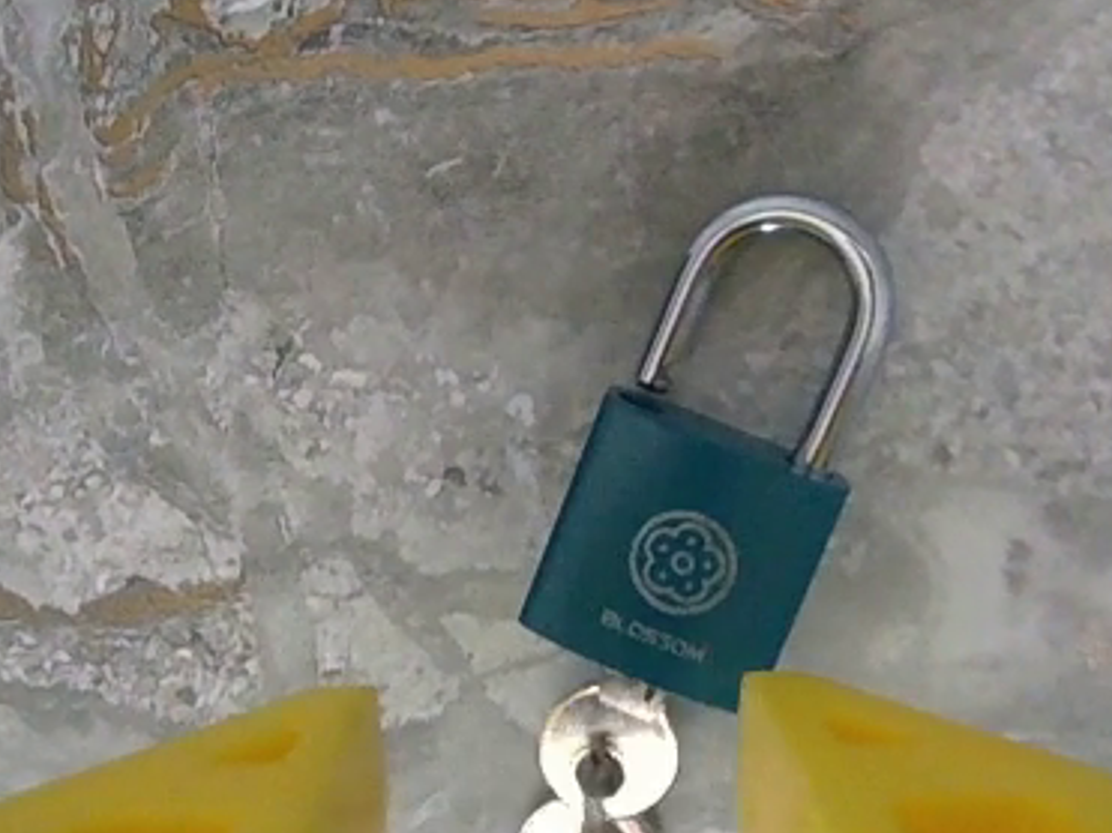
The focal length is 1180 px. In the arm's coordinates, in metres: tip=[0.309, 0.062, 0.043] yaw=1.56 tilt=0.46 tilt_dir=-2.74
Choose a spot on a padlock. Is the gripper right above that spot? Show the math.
Padlock: at (687, 546)
Spot straight below the gripper: (600, 658)
Gap right in the image ≈ 0.009 m
Gap up in the image ≈ 0.012 m
Image right, in the arm's axes = (cos(yaw), sin(yaw)) = (cos(1.56), sin(1.56)) = (0.011, 1.000)
Image up, in the arm's axes = (-sin(yaw), cos(yaw)) = (-1.000, 0.011)
Move = gap right × image right + gap up × image up = 0.009 × (0.011, 1.000) + 0.012 × (-1.000, 0.011) = (-0.012, 0.009) m
Goal = tip + move = (0.309, 0.062) + (-0.012, 0.009) = (0.297, 0.071) m
Distance to move = √((-0.012)² + 0.009²) = 0.015 m
Lined up (within 0.02 m)? 0.015 < 0.02, so yes
